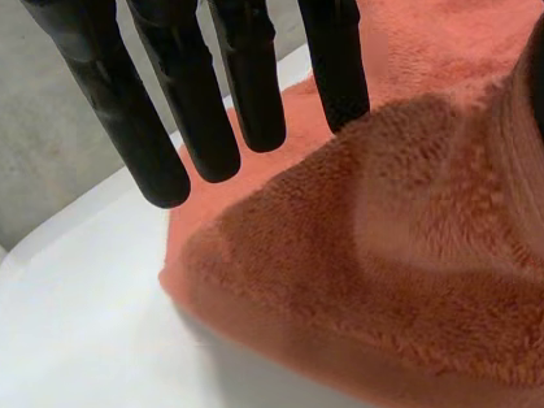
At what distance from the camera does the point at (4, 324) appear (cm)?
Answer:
34.9 cm
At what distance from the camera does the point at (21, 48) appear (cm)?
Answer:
58.2 cm
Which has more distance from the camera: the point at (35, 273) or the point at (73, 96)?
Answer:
The point at (73, 96)
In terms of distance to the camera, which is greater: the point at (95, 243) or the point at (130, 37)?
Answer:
The point at (130, 37)
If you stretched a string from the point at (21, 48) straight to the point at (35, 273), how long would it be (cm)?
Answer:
28.6 cm
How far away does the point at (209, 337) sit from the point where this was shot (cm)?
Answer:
19.1 cm
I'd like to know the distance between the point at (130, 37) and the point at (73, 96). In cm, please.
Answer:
9.2 cm
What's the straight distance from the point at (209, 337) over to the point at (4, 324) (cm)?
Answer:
22.1 cm
